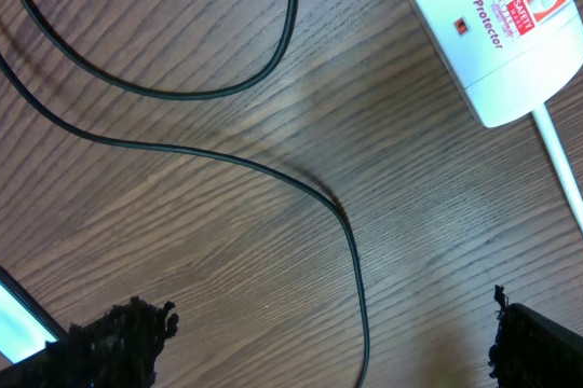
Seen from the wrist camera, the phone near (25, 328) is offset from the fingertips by twenty-nine centimetres to the left.
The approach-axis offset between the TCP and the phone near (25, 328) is seventeen centimetres.
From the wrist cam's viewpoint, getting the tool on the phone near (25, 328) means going down.
